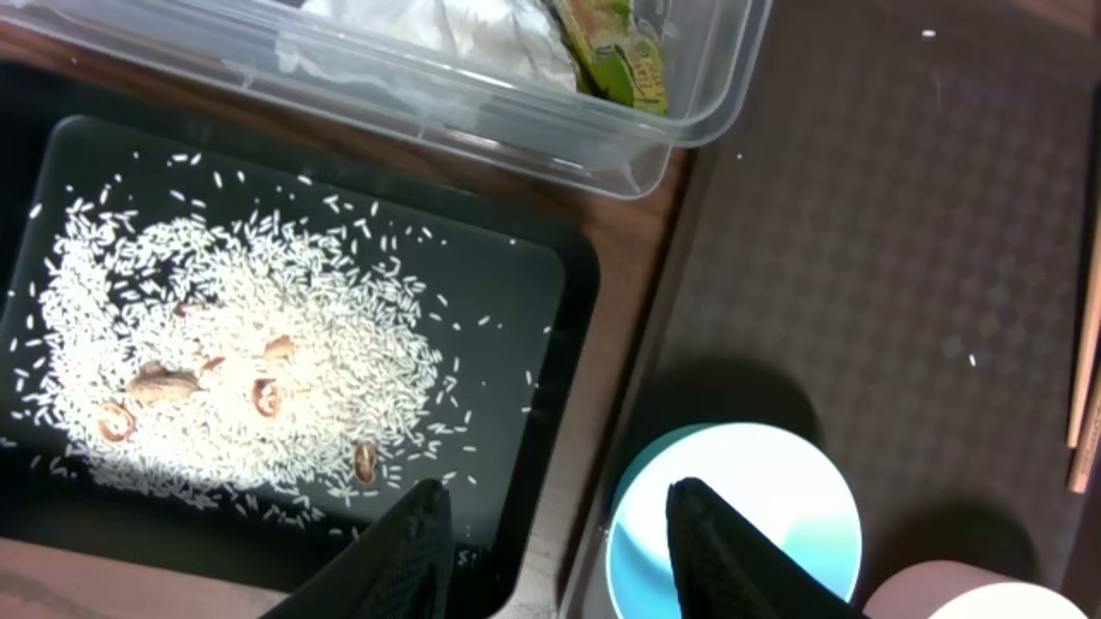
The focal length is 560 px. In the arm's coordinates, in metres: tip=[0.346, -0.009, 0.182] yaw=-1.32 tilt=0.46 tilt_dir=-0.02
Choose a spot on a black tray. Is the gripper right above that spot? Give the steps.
Black tray: pixel (513, 272)
Going straight down, the gripper lands at: (503, 372)
Gap right in the image ≈ 0.004 m
Gap up in the image ≈ 0.049 m
Image right, in the arm's axes = (cos(yaw), sin(yaw)) = (cos(-1.32), sin(-1.32)) = (0.248, -0.969)
Image up, in the arm's axes = (-sin(yaw), cos(yaw)) = (0.969, 0.248)
Move = gap right × image right + gap up × image up = 0.004 × (0.248, -0.969) + 0.049 × (0.969, 0.248) = (0.048, 0.008) m
Goal = tip + move = (0.346, -0.009) + (0.048, 0.008) = (0.394, -0.001) m
Distance to move = √(0.048² + 0.008²) = 0.049 m
Lined up (within 0.02 m)? 0.049 ≥ 0.02, so no
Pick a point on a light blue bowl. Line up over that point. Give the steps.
Light blue bowl: pixel (769, 473)
Going straight down, the gripper lands at: (503, 372)
Gap right in the image ≈ 0.136 m
Gap up in the image ≈ -0.051 m
Image right, in the arm's axes = (cos(yaw), sin(yaw)) = (cos(-1.32), sin(-1.32)) = (0.248, -0.969)
Image up, in the arm's axes = (-sin(yaw), cos(yaw)) = (0.969, 0.248)
Move = gap right × image right + gap up × image up = 0.136 × (0.248, -0.969) + (-0.051) × (0.969, 0.248) = (-0.016, -0.144) m
Goal = tip + move = (0.346, -0.009) + (-0.016, -0.144) = (0.330, -0.153) m
Distance to move = √((-0.016)² + (-0.144)²) = 0.145 m
Lined up already (within 0.02 m)? 0.145 ≥ 0.02, so no
